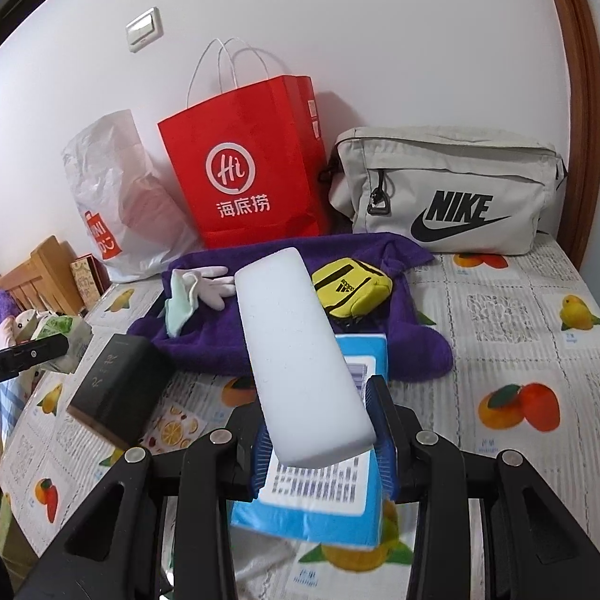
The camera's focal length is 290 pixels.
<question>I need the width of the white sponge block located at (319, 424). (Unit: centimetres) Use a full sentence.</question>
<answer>The width of the white sponge block located at (319, 424) is 3.0 cm.</answer>
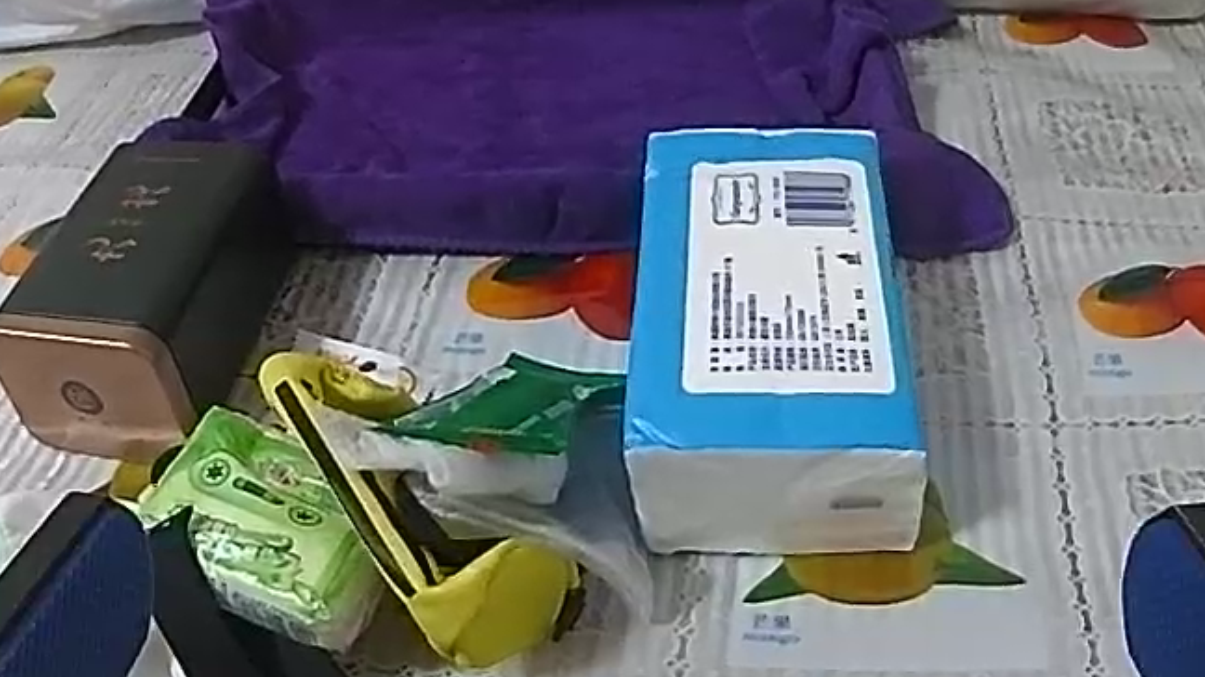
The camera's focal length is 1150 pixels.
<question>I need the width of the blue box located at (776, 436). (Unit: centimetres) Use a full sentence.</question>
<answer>The width of the blue box located at (776, 436) is 8.7 cm.</answer>
